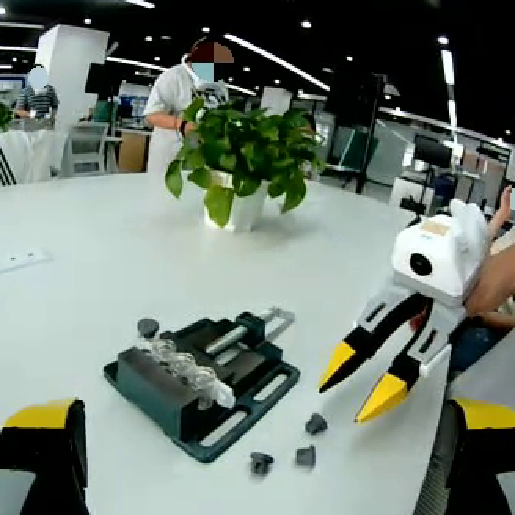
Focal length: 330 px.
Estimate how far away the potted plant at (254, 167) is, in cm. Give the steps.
Real size ≈ 28.6 cm
Edges: (175, 158), (303, 174)
Size in the image = √((303 - 175)² + (174 - 158)²) = 129 px
Distance from the camera = focal length · real size / size in the image = 330 · 28.6 / 129 = 73.2 cm
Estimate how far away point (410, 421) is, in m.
0.281
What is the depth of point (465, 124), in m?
4.867
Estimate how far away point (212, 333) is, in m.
0.337
